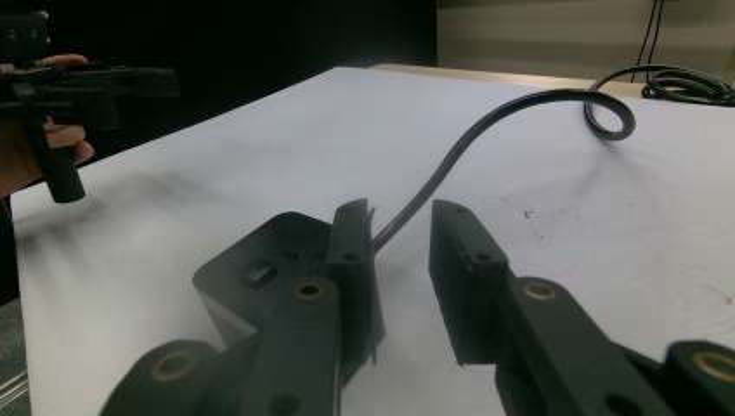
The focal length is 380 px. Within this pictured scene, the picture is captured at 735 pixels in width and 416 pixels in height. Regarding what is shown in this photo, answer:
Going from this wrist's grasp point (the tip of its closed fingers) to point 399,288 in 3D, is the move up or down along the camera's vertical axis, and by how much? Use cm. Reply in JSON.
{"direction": "down", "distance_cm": 3.7}

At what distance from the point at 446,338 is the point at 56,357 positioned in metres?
0.220

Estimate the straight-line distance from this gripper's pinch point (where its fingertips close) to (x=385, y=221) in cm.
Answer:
15.7

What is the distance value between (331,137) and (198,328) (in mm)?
253

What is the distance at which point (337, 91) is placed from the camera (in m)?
0.561

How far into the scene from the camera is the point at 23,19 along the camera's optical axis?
28.6 cm

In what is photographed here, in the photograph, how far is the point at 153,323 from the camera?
0.223m

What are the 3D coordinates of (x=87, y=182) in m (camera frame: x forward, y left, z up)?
(0.420, 0.314, 0.029)

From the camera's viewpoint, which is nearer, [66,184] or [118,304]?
[118,304]

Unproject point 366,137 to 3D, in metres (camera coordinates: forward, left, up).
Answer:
(0.397, -0.001, 0.075)

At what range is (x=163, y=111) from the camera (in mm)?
895

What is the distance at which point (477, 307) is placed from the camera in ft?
0.236

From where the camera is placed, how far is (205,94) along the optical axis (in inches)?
37.38

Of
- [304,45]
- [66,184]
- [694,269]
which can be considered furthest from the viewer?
[304,45]

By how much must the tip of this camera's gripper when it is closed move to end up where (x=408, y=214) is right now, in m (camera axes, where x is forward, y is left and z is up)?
(0.111, -0.016, 0.005)

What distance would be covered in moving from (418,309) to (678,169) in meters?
0.216

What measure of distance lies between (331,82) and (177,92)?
1.002 ft

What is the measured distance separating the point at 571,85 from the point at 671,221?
0.316 metres

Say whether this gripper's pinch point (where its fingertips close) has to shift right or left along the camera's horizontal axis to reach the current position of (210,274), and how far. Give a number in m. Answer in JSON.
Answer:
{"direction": "left", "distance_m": 0.075}

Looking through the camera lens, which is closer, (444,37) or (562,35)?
(562,35)

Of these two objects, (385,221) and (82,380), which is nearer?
(82,380)

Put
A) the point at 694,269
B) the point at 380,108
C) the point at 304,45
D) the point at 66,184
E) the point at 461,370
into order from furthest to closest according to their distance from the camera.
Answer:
the point at 304,45
the point at 380,108
the point at 66,184
the point at 694,269
the point at 461,370

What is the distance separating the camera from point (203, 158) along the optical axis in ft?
1.398

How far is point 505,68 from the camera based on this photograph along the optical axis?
1.583 m

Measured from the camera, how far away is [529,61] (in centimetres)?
150.2

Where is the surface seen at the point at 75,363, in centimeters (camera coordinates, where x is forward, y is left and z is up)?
(20.9, 16.2, -8.6)

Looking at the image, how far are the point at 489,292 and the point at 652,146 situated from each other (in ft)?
0.993
